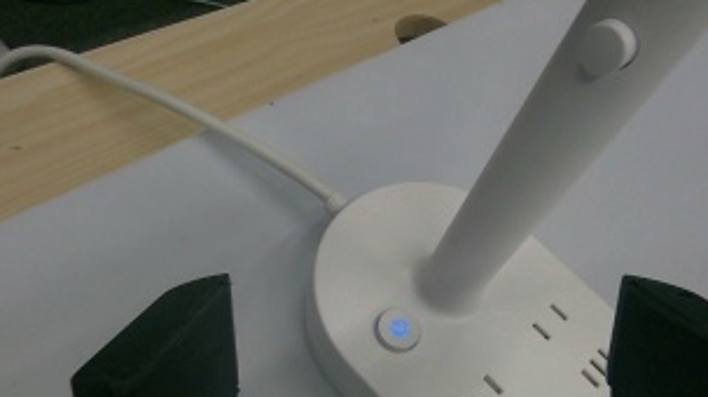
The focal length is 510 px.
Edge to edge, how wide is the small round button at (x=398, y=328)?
1.5 centimetres
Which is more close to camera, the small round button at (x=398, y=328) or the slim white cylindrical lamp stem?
the slim white cylindrical lamp stem
